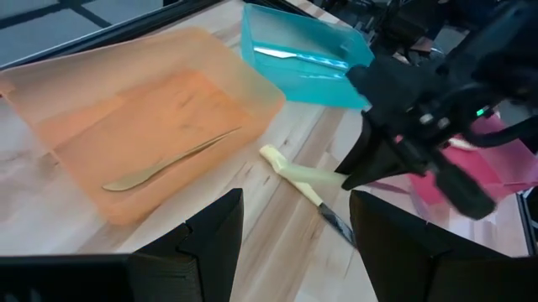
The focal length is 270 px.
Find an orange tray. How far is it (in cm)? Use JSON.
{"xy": [123, 103], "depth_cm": 35.7}
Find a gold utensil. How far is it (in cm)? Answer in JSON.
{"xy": [135, 179], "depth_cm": 30.3}
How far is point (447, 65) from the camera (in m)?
0.221
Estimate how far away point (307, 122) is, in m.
0.451
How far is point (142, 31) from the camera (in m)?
0.449
